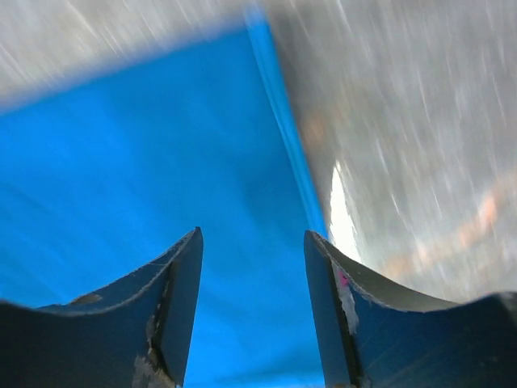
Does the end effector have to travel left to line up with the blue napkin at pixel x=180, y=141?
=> yep
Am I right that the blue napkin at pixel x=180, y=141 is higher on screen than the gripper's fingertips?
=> yep
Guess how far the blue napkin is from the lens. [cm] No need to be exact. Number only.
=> 19
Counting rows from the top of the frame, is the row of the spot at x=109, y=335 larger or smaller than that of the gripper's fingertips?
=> larger
